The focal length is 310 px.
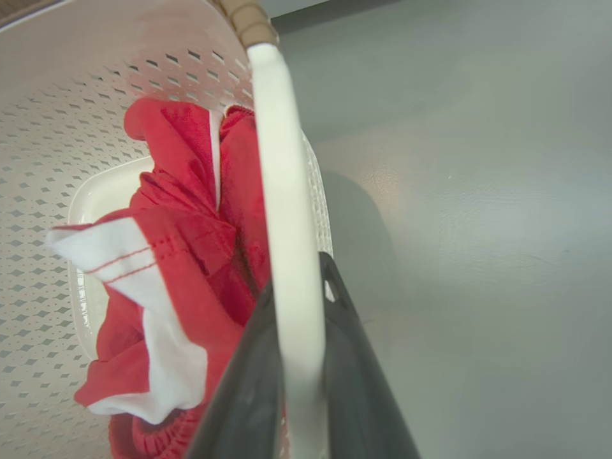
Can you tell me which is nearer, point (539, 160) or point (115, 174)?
point (539, 160)

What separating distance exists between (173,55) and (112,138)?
0.361 feet

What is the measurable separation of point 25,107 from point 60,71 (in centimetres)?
4.6

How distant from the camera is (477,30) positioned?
0.743 ft

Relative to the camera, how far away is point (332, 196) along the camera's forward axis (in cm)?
24.7

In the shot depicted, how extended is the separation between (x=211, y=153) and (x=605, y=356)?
0.870 ft

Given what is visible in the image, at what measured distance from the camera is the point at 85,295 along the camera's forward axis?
0.287 metres

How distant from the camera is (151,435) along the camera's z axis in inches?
5.40

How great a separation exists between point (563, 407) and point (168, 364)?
236 mm

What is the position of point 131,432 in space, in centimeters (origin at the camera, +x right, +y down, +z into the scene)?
(-8.5, 9.8, 14.6)

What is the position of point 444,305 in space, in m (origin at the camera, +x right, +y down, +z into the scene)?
(0.096, 0.052, 0.213)

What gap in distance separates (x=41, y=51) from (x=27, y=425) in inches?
9.35

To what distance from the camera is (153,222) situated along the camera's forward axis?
0.107 m

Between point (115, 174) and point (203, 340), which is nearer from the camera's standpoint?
point (203, 340)

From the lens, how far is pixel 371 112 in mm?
245

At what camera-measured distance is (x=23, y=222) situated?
0.853ft

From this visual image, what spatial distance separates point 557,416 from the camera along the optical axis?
184 mm

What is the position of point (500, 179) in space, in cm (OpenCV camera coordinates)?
(13.2, -3.4, 21.2)

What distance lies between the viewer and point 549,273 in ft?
0.641

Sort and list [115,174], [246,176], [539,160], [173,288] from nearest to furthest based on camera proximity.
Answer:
[173,288] → [246,176] → [539,160] → [115,174]

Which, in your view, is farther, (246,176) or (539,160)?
(539,160)

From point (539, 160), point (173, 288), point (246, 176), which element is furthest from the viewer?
point (539, 160)

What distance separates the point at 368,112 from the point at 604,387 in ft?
0.801
